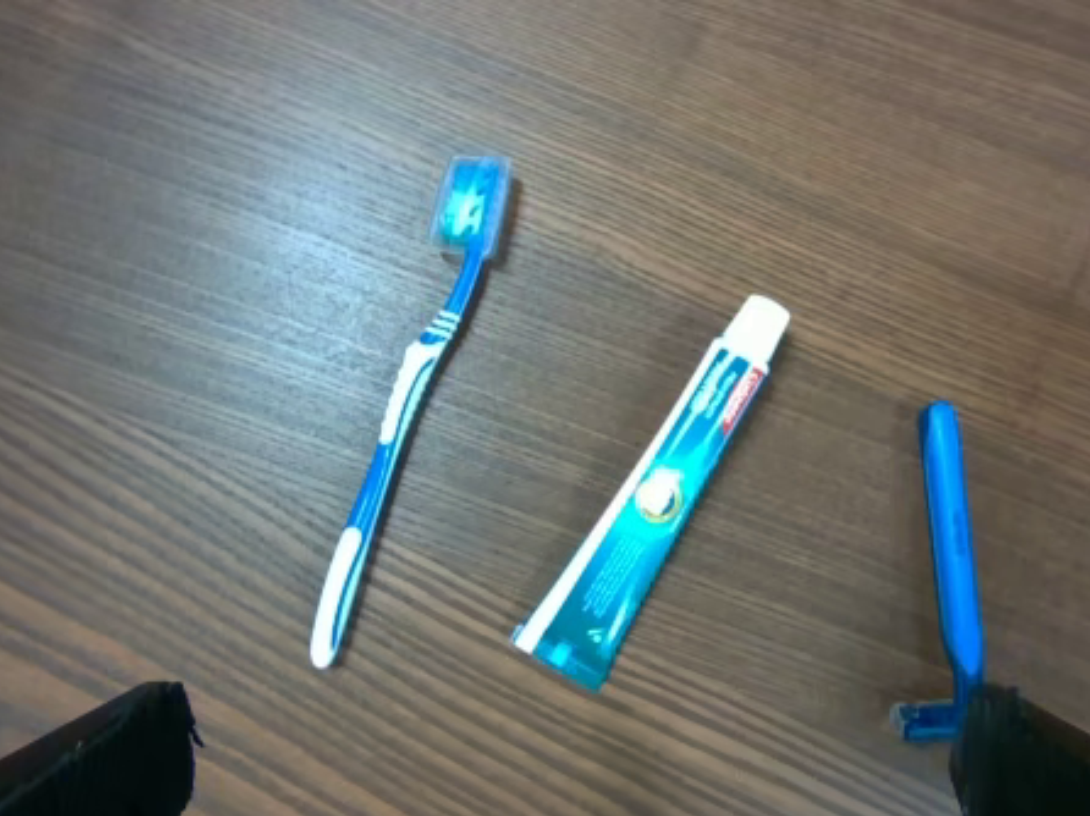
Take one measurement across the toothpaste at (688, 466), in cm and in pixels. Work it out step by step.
Actual size ≈ 14.1 cm
Endpoints: (553, 665), (788, 320)
Apparent size = sqrt((788 - 553)^2 + (665 - 320)^2) = 417 px
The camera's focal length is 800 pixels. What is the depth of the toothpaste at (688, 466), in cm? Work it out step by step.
Depth = focal length * actual size / apparent size = 800 * 14.1 / 417 = 27.1 cm
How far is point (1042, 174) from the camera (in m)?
0.287
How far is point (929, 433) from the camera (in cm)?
26.9
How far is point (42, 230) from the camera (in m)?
0.289
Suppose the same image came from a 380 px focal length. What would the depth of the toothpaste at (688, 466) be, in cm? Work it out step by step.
Depth = focal length * actual size / apparent size = 380 * 14.1 / 417 = 12.8 cm
